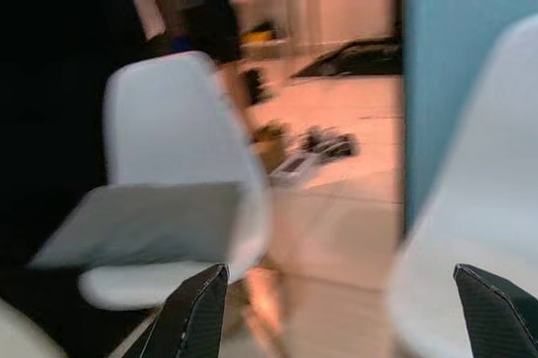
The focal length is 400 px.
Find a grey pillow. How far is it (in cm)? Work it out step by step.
Pixel: (121, 226)
Edge pixels: (59, 228), (234, 223)
Apparent size = √((234 − 59)² + (228 − 223)²) = 175 px
Actual size ≈ 38.2 cm
Depth = focal length × actual size / apparent size = 400 × 38.2 / 175 = 87.3 cm
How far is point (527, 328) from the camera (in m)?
0.078
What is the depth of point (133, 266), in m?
0.857
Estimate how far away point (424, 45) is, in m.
0.750
